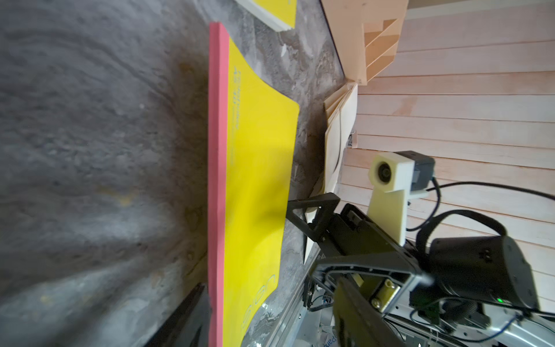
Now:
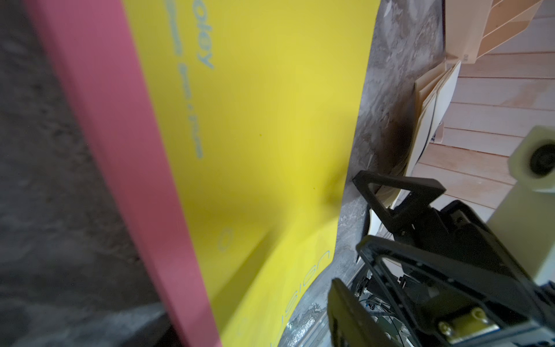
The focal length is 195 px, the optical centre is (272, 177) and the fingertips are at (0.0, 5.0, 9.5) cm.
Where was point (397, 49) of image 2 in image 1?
[299, 79]
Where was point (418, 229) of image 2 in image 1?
[332, 233]
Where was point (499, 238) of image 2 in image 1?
[377, 224]
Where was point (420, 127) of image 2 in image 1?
[328, 140]
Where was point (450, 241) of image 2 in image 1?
[355, 236]
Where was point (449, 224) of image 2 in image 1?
[349, 222]
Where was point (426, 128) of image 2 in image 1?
[335, 139]
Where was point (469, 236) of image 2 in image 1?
[364, 229]
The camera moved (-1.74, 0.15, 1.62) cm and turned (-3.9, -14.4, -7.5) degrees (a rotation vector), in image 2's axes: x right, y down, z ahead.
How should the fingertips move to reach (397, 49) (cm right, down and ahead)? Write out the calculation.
Match in image 1: (299, 79)
Lens distortion: small
Corrected for the turn = (299, 79) rotated by (3.9, 14.4, 7.5) degrees = (370, 61)
Shift in x = 370 - 397 = -27 px
Pixels from centre = 370 - 272 = 98 px
Depth = (focal length · move right - pixels from centre · move ahead) / shift = (195 · (-1.74) - 98 · 1.62) / (-27) = (-339.3 - 158.76) / (-27) = -498.06 / (-27) = 18.4 cm
Right of the camera ≈ 11.8 cm
Down from the camera ≈ -11.4 cm
From the fingertips = (right, down, depth) - fingertips = (11.8, -11.4, 18.4) - (0.0, 5.0, 9.5) = (11.8, -16.4, 8.9) cm
Between the fingers? no
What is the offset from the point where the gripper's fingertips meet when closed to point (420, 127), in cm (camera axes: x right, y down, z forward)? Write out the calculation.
Match in image 1: (328, 140)
Lens distortion: small
Corrected for the turn = (328, 140) rotated by (3.9, 14.4, 7.5) degrees = (394, 133)
Shift in x = 394 - 420 = -26 px
Pixels from centre = 394 - 272 = 122 px
Depth = (focal length · move right - pixels from centre · move ahead) / shift = (195 · (-1.74) - 122 · 1.62) / (-26) = (-339.3 - 197.64) / (-26) = -536.94 / (-26) = 20.7 cm
Right of the camera ≈ 15.8 cm
Down from the camera ≈ -4.9 cm
From the fingertips = (right, down, depth) - fingertips = (15.8, -4.9, 20.7) - (0.0, 5.0, 9.5) = (15.8, -9.9, 11.2) cm
Between the fingers? no
